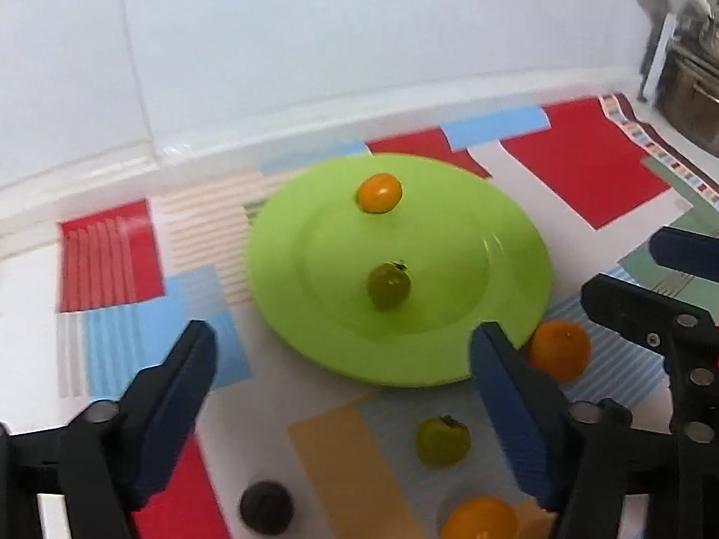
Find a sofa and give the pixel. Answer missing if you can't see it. missing
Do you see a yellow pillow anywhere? no
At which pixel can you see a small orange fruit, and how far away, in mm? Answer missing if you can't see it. (380, 193), 335 millimeters
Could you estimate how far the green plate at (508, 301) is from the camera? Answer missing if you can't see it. That's 269 millimeters.
